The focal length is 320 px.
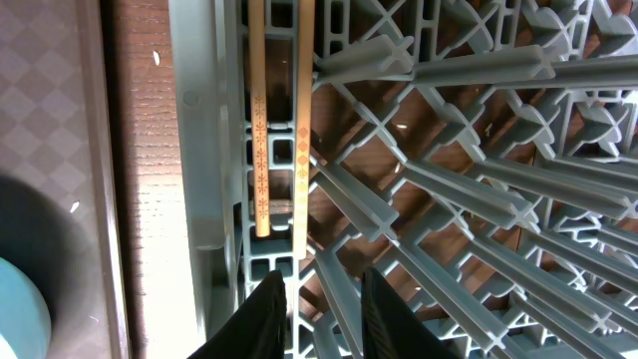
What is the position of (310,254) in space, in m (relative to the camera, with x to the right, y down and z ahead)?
(-0.003, 0.045, 0.190)

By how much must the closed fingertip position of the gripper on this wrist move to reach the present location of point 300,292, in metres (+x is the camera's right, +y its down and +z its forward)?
(-0.010, 0.039, 0.112)

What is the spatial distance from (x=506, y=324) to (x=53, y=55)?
0.322m

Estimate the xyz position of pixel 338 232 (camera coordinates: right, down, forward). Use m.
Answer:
(0.014, 0.034, 0.204)

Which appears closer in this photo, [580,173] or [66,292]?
[66,292]

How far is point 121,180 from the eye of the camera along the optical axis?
16.8cm

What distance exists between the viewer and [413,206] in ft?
0.697

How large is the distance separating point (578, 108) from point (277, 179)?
0.659 ft

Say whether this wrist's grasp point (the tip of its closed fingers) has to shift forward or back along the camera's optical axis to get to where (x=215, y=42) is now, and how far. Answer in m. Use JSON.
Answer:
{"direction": "back", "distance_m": 0.018}

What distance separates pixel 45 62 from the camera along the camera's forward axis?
0.149m

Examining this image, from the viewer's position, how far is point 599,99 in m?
0.204

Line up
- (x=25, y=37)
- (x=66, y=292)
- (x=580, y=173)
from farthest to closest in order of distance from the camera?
(x=580, y=173) > (x=66, y=292) > (x=25, y=37)

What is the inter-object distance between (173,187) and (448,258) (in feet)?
0.593

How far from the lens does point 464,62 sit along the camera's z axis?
138 millimetres

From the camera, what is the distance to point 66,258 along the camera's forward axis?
0.560 feet

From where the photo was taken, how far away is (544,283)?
161mm

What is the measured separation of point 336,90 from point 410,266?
0.109 m

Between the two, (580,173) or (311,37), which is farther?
(580,173)

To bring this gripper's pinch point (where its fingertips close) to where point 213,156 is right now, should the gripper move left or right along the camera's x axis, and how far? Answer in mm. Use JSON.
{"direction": "left", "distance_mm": 26}

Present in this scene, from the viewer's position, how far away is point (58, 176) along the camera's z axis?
0.528 feet

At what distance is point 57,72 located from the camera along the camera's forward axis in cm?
15.1

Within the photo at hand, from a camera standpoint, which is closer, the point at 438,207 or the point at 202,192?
the point at 202,192

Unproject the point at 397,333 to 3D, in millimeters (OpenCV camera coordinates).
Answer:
(15, 30, 61)

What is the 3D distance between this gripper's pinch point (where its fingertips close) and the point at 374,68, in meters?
0.073

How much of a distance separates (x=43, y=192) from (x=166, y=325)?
99 millimetres

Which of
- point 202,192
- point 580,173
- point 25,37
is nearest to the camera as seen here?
point 202,192

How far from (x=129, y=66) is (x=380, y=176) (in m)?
0.149
